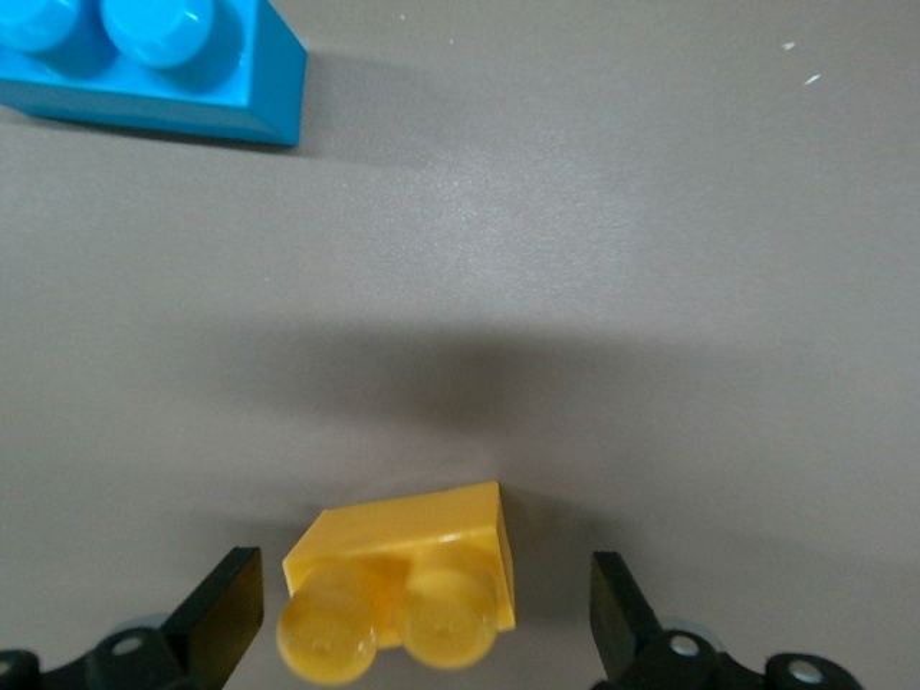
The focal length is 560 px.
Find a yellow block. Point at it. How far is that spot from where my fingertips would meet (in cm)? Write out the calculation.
Where the fingertips would meet: at (429, 561), depth ≈ 16.4 cm
Yellow block: at (410, 571), depth ≈ 15.4 cm
Ahead = object depth − fingertip depth = 15.4 − 16.4 = -1.0 cm
Right of the fingertips ≈ -0.5 cm
Down from the fingertips ≈ -0.1 cm
Total distance = √(ahead² + right² + down²) = √((-1.0)² + (-0.5)² + (-0.1)²) = 1.1 cm
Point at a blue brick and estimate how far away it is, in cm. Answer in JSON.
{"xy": [117, 63], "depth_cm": 14.3}
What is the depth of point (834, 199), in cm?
17.3
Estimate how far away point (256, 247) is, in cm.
18.4
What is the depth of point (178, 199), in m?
0.184
